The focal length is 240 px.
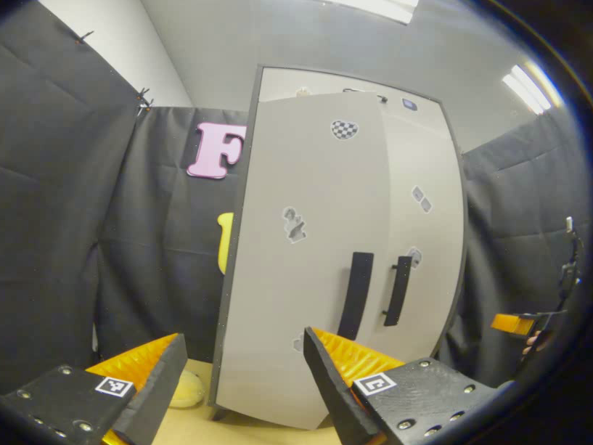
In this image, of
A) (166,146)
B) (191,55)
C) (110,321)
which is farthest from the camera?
(191,55)

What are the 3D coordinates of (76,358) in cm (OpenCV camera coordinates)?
(-84.9, 68.6, 46.4)

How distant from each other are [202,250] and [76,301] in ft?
2.009

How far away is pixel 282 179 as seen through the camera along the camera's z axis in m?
0.437

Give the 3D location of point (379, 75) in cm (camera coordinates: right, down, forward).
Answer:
(111.8, -186.6, 207.4)

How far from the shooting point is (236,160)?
1.042 m

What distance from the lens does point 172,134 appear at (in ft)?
3.224

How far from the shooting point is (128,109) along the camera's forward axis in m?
0.857

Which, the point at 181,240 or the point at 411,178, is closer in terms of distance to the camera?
the point at 411,178

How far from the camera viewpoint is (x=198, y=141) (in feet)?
3.338

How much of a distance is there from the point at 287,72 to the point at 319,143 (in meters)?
0.317

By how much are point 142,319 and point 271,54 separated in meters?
2.789

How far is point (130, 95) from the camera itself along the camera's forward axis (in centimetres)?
84.4

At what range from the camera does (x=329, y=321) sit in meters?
0.394

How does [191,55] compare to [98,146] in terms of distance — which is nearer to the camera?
[98,146]

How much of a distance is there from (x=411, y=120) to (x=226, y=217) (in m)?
0.819

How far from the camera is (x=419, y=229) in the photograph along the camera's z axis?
45.9cm
